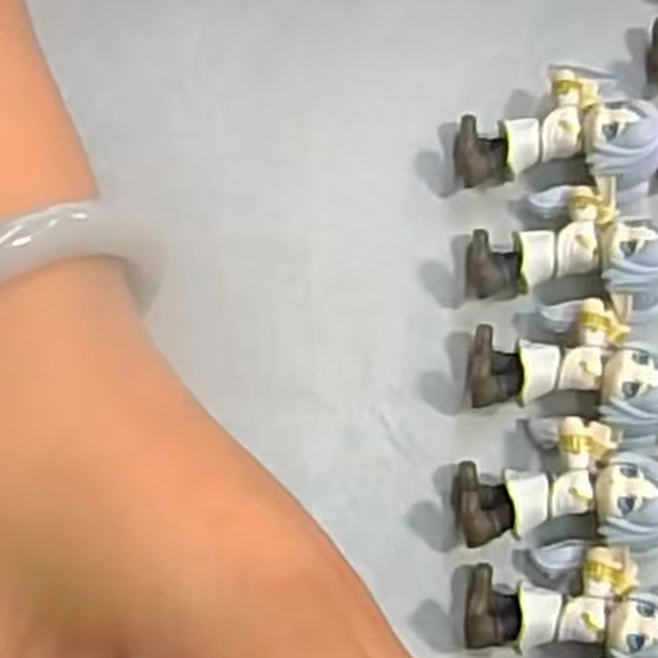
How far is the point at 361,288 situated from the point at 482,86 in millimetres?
84

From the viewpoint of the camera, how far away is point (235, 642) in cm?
13.1

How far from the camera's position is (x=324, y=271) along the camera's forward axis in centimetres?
33.0

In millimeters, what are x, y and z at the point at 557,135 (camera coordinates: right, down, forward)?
(71, -60, 331)

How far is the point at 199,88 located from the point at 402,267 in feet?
0.287

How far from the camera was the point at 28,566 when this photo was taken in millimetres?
139

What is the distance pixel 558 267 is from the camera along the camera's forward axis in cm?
31.9

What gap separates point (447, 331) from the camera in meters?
0.332

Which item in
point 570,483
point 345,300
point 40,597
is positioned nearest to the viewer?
point 40,597

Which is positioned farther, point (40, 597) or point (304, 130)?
point (304, 130)

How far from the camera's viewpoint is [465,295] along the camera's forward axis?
0.336 m

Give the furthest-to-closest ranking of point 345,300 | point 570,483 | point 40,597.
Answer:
1. point 345,300
2. point 570,483
3. point 40,597

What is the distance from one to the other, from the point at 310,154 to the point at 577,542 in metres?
0.148

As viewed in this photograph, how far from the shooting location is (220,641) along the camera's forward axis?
0.131 metres

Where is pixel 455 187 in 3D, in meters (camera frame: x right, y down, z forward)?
(0.042, -0.046, 0.348)

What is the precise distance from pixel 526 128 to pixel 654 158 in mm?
40

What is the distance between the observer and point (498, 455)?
321 mm

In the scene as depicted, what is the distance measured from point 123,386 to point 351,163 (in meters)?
0.197

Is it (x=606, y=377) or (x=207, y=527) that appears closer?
(x=207, y=527)

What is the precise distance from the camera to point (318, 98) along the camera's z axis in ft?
1.128

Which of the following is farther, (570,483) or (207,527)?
(570,483)

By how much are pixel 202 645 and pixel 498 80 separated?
0.881 feet

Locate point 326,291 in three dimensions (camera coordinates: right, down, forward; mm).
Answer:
(-1, -12, 328)
